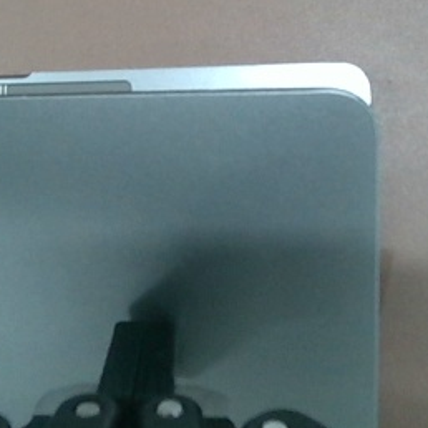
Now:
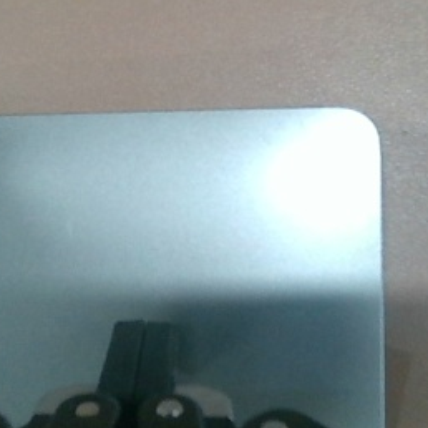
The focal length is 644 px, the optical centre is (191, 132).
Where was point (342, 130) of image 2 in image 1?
[341, 79]
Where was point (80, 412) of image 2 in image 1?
on the gripper
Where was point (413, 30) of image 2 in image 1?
[397, 0]
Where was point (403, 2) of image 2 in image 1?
out of view
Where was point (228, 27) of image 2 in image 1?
out of view
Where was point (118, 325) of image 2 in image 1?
on the gripper
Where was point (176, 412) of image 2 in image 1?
on the gripper
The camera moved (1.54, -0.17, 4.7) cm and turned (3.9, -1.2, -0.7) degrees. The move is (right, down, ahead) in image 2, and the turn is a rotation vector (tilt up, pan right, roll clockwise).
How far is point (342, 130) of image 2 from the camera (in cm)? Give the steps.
Same point in image 1: (341, 79)
Lens distortion: small
Without the rotation = (341, 79) rotated by (-3.9, 1.2, 0.7) degrees = (355, 125)
Shift in x = 355 - 342 = 13 px
Pixels from centre = 355 - 191 = 164 px
Depth = (focal length * move right - pixels from centre * move ahead) / shift = (644 * 1.54 - 164 * 4.7) / 13 = (991.76 - 770.8) / 13 = 220.96 / 13 = 17.0 cm
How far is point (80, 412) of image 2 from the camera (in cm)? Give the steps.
Same point in image 1: it moves with the camera, so can't triangulate
Estimated depth ≈ 11.6 cm
